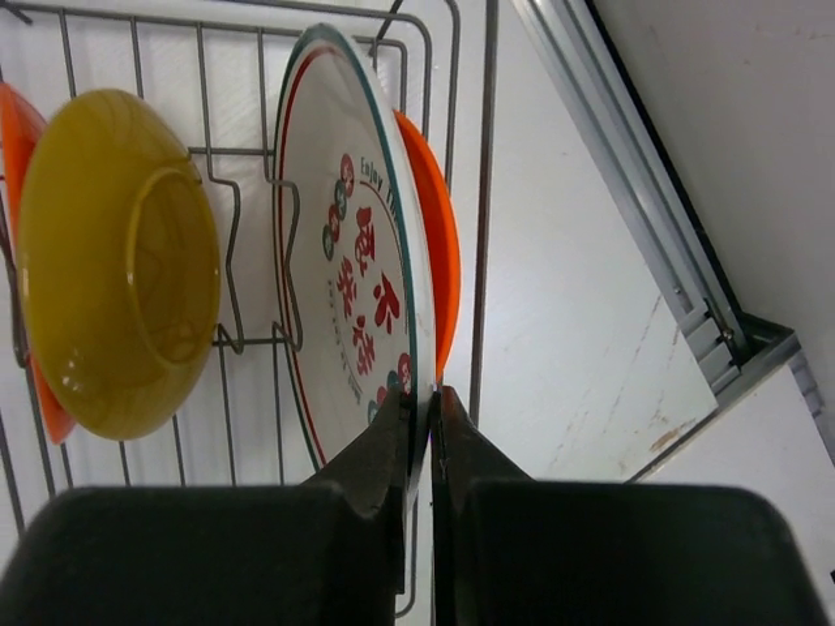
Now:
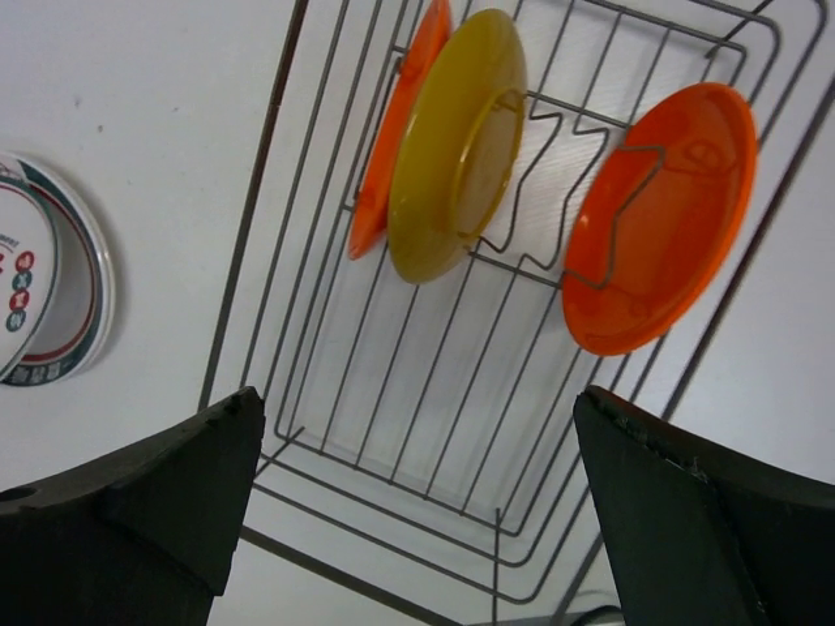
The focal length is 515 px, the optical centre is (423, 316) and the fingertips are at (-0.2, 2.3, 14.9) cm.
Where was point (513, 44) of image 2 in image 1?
[139, 115]
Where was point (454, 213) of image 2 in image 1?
[152, 346]
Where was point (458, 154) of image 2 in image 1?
[123, 272]
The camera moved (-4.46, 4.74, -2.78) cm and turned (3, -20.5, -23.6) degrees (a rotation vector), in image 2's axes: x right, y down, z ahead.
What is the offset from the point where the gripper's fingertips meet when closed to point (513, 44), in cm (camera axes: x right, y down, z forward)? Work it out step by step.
In image 1: (139, 115)
Lens distortion: small
With the camera's turn undone = (139, 115) rotated by (-3, 20.5, 23.6) degrees = (430, 111)
Parallax in x = 430 - 513 = -83 px
Pixels from centre = 430 - 423 = 7 px
Depth = (focal length * move right - pixels from centre * move ahead) / parallax = (515 * (-4.46) - 7 * (-2.78)) / (-83) = (-2296.9 - (-19.46)) / (-83) = -2277.44 / (-83) = 27.4 cm
Right of the camera ~ 4.8 cm
Down from the camera ~ -14.6 cm
From the fingertips = (right, down, depth) - fingertips = (4.8, -14.6, 27.4) - (-0.2, 2.3, 14.9) = (5.0, -16.9, 12.5) cm
If I closed now, would that point be between the fingertips? no
